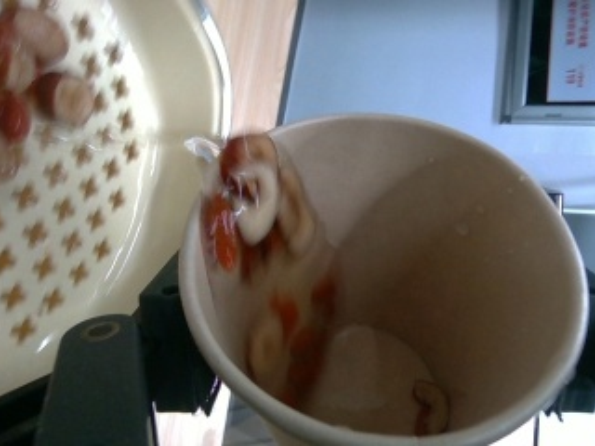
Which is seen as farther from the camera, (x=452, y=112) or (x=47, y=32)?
(x=452, y=112)

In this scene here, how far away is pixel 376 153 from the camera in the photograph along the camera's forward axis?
9.7 centimetres

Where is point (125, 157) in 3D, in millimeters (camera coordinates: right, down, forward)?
(-62, -24, 150)

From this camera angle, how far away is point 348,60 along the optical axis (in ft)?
5.215

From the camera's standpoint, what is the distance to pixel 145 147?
6.19 inches

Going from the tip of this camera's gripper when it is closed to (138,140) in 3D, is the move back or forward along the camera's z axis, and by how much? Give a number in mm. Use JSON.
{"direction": "forward", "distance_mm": 43}

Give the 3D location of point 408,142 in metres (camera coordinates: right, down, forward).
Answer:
(0.026, -0.019, 0.094)

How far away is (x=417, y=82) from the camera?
58.13 inches

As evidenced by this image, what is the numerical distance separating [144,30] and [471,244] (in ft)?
0.416

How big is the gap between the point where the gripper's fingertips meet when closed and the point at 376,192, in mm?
16

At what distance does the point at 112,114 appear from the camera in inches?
5.65

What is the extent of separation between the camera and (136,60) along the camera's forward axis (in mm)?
147

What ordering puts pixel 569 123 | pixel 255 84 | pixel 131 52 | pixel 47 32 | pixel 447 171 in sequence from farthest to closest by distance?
1. pixel 569 123
2. pixel 255 84
3. pixel 131 52
4. pixel 47 32
5. pixel 447 171

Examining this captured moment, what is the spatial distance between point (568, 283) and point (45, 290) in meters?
0.138

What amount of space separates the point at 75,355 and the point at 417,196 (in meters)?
0.082

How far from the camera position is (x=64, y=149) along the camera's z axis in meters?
0.128

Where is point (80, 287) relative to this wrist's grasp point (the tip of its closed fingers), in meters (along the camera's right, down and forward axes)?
(-0.088, 0.015, 0.027)

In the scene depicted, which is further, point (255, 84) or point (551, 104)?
point (551, 104)

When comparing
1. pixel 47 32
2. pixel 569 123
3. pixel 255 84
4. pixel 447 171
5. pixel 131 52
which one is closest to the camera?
pixel 447 171

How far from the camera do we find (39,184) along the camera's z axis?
0.123m

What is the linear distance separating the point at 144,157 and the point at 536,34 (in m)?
1.605

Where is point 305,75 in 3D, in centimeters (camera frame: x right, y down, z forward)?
(3.8, -60.6, 165.7)

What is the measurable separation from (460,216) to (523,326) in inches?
1.17

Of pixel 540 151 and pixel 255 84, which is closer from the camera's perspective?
pixel 255 84

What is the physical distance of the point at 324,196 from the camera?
10.6 cm

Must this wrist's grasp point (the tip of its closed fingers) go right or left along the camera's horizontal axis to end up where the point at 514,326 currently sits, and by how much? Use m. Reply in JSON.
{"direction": "right", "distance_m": 0.028}

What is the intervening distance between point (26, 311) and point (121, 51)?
0.089 meters
